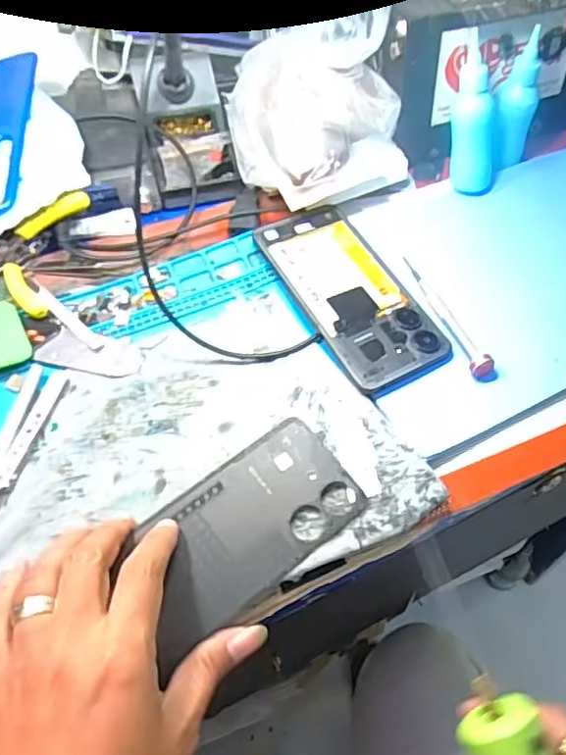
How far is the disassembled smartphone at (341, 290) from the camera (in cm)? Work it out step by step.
Edges: (299, 216), (411, 378)
True size parallel to the image plane ≈ 14.4 cm
Apparent size = √((411 − 299)² + (378 − 216)²) = 197 px
Focal length ≈ 590 px
Depth = focal length × true size ÷ apparent size = 590 × 14.4 ÷ 197 = 43.1 cm
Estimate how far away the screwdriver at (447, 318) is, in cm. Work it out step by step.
Edges: (404, 256), (481, 382)
True size parallel to the image plane ≈ 10.9 cm
Apparent size = √((481 − 404)² + (382 − 256)²) = 148 px
Depth = focal length × true size ÷ apparent size = 590 × 10.9 ÷ 148 = 43.5 cm
